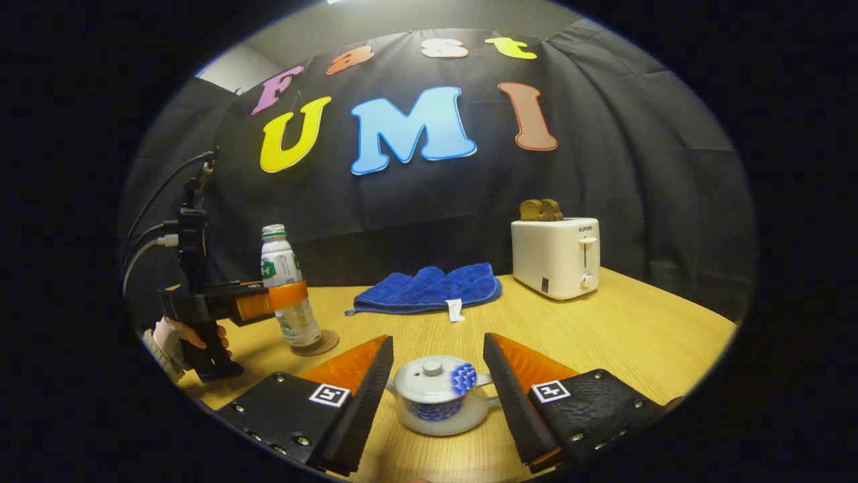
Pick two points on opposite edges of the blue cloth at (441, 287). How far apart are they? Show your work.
Real size ≈ 29.9 cm
Edges: (355, 297), (499, 281)
Size in the image = √((499 - 355)² + (297 - 281)²) = 145 px
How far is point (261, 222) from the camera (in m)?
0.650
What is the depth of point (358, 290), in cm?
59.7
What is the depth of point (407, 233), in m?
0.626
